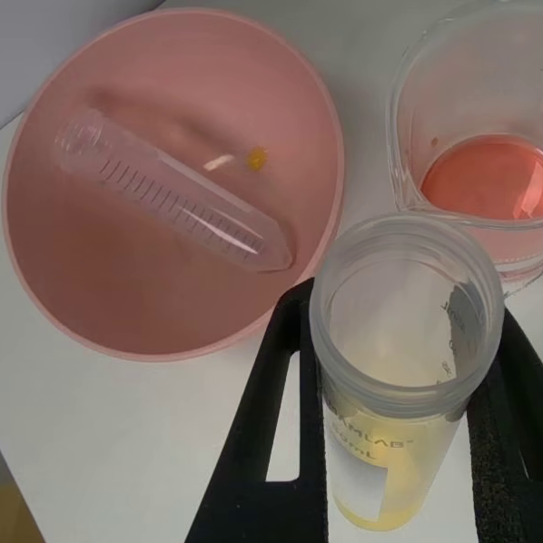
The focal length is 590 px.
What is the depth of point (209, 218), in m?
0.273
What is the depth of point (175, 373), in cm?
30.9
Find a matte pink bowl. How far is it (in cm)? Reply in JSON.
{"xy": [136, 291], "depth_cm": 28.8}
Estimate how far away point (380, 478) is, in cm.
13.3
